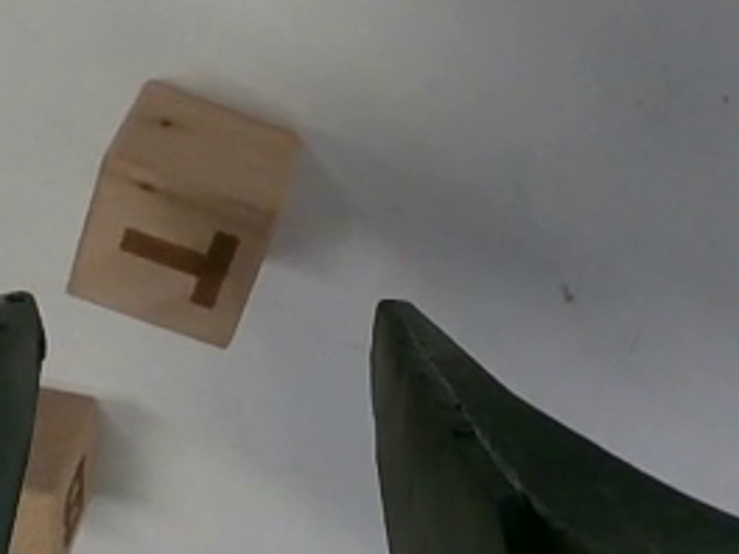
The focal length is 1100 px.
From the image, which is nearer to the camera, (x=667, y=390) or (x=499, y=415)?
(x=499, y=415)

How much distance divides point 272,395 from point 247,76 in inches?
2.83

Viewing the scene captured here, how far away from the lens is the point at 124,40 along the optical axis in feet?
0.620

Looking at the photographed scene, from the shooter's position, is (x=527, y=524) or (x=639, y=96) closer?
(x=527, y=524)

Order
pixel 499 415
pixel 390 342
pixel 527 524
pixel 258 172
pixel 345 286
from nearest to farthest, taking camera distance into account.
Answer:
pixel 527 524
pixel 499 415
pixel 390 342
pixel 258 172
pixel 345 286

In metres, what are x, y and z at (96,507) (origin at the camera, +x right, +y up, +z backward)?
(-0.063, -0.053, -0.254)

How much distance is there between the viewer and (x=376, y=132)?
0.197 m

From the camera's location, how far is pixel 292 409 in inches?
9.18

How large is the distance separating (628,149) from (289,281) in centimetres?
6.7

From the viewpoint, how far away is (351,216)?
0.678ft

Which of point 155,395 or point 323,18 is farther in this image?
point 155,395

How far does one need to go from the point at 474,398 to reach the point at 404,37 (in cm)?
9.4

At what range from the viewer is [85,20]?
0.614 feet

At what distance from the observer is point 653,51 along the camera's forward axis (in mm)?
186

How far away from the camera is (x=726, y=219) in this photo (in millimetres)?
203

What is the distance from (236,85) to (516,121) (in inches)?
1.94

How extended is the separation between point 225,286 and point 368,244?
1.70 inches

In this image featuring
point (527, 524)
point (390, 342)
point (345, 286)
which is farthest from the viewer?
point (345, 286)

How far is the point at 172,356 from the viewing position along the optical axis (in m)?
0.227

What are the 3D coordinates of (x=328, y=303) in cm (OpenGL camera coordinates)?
(-0.8, -0.5, -21.8)

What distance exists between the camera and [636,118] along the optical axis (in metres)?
0.193

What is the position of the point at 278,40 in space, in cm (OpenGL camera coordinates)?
(-1.6, 4.1, -18.8)

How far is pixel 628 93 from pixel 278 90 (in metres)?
0.060
